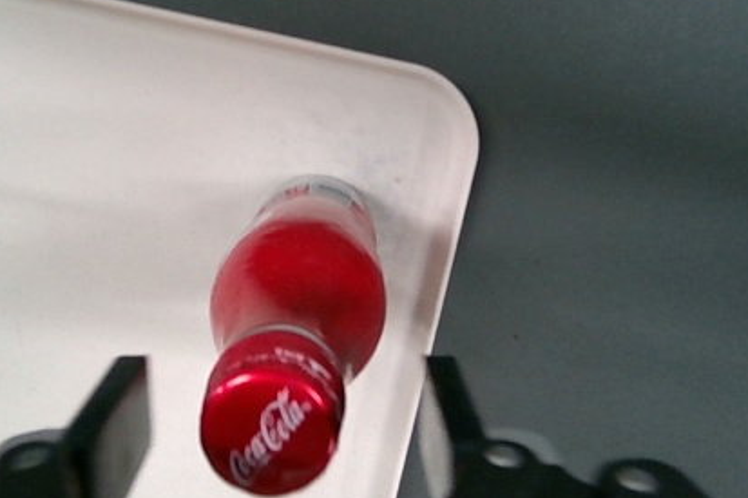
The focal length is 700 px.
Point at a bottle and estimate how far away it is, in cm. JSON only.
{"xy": [297, 296], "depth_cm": 17.3}
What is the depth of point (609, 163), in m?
0.312
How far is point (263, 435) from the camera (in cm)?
13.0
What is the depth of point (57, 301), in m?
0.319
